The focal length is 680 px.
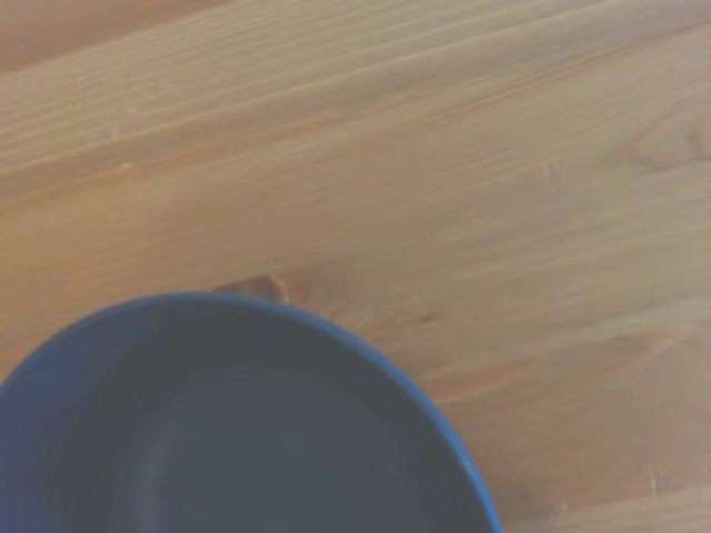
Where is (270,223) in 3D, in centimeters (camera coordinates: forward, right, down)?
(23.7, -2.9, -1.6)

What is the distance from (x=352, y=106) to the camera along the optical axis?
241 mm

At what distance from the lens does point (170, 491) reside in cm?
21.3

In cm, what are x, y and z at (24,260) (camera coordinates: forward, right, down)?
(25.1, -11.9, -0.4)

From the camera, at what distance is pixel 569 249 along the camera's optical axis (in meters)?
0.218

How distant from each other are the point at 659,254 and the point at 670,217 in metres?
0.013

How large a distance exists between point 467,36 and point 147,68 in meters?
0.118

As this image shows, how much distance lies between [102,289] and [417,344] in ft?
0.371

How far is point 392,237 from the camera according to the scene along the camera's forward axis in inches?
9.00

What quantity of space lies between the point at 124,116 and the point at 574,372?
0.182m

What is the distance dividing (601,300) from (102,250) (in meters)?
0.171

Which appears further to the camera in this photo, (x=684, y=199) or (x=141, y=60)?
(x=141, y=60)

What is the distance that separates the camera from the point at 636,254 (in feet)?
0.702

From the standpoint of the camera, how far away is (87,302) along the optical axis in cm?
24.4

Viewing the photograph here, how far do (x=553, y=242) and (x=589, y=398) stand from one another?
4.9 centimetres

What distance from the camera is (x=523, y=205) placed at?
22.3 cm

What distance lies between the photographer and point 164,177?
0.247m

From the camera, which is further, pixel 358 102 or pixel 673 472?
pixel 358 102

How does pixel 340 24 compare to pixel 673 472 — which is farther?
pixel 340 24

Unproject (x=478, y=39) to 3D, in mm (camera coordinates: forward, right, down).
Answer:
(238, 43, -80)

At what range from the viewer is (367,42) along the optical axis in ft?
0.805
